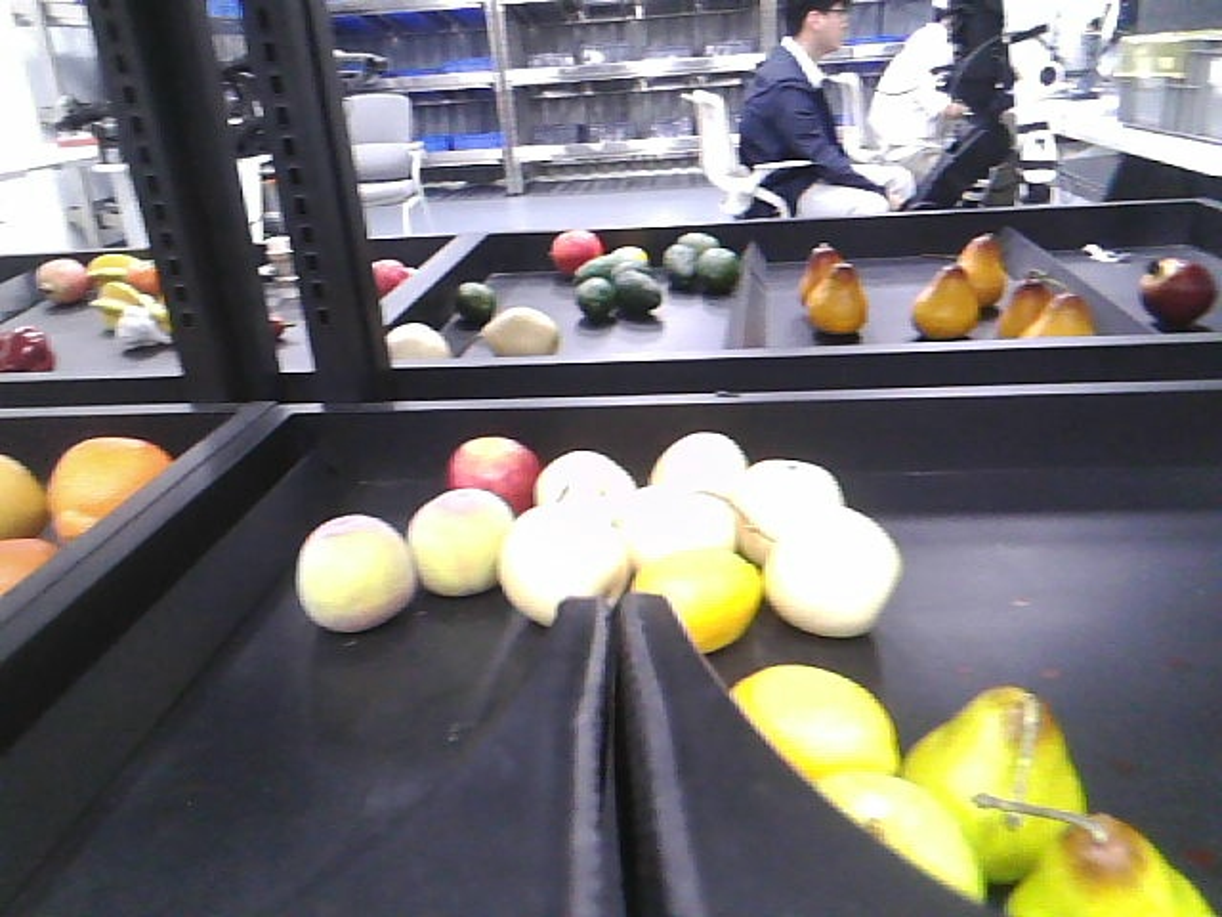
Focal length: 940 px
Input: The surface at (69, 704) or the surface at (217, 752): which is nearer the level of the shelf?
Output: It's the surface at (217, 752).
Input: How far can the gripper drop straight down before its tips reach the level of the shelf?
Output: The drop is 28.6 centimeters.
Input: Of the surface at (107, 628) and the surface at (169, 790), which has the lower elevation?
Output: It's the surface at (169, 790).
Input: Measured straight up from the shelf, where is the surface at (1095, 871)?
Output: It's 8.3 centimeters up.
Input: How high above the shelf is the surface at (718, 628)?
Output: It's 2.5 centimeters up.
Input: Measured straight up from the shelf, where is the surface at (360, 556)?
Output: It's 5.5 centimeters up.
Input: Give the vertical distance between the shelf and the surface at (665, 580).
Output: Its height is 5.2 centimeters.
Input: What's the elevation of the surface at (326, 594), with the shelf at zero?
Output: It's 3.6 centimeters up.
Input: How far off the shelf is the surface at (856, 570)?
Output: Its height is 5.4 centimeters.
